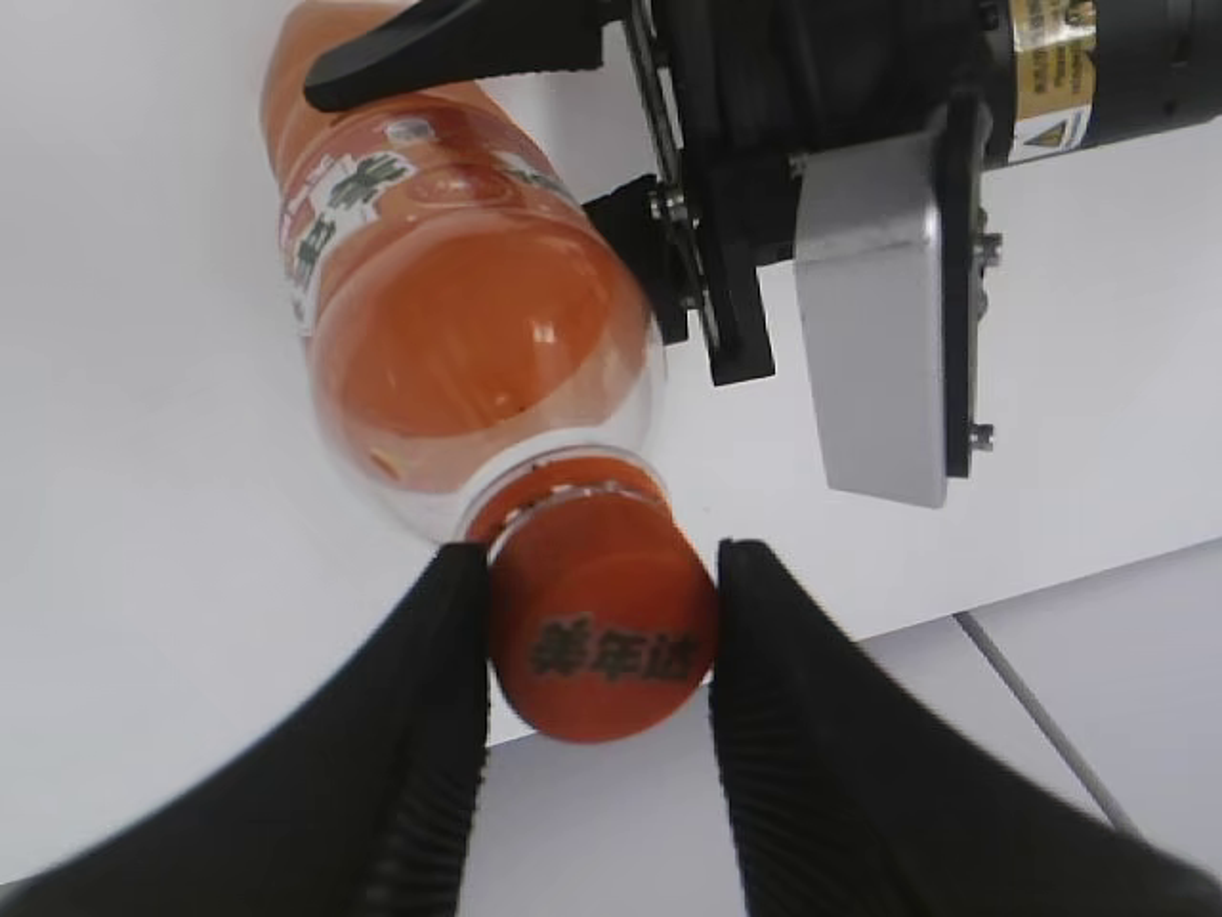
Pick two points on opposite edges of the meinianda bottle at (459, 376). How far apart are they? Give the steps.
Real span ≈ 5.7 cm
Edge pixels: (342, 459), (622, 264)
Apparent span = sqrt((622 - 342)^2 + (459 - 264)^2) = 341 px
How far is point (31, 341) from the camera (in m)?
0.306
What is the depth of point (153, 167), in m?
0.289
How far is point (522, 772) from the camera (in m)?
0.604
